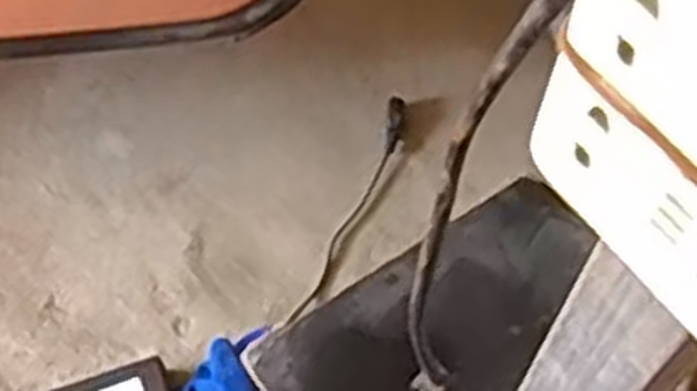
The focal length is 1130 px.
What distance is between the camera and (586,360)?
41.1 centimetres

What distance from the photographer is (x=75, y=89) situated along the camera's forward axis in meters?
1.078

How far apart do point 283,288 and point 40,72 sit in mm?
325

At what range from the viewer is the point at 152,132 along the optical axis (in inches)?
41.80

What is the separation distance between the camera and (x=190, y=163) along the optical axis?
1049 millimetres

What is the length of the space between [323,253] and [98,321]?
206 mm

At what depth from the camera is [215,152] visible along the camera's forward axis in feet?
3.477

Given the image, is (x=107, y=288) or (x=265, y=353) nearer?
(x=265, y=353)

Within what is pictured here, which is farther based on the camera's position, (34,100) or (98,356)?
(34,100)

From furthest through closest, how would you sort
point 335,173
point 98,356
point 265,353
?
point 335,173, point 98,356, point 265,353

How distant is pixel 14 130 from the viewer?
3.461ft

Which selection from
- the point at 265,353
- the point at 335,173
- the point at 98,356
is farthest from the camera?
the point at 335,173

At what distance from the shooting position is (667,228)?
25.0 centimetres

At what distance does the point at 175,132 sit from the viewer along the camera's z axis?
106.5cm

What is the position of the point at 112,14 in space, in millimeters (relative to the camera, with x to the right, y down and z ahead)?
(-172, -132, 823)

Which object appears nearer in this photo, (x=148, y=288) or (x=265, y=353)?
(x=265, y=353)

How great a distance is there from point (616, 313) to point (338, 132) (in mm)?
727

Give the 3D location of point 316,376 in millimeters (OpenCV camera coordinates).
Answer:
(-23, 132, 826)

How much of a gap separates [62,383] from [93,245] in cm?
12.9

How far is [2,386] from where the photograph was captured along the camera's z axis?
3.096 feet

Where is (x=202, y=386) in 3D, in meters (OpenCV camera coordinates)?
(-0.118, 0.154, 0.907)

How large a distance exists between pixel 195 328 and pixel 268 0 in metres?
0.300

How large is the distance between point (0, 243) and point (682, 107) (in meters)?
0.865
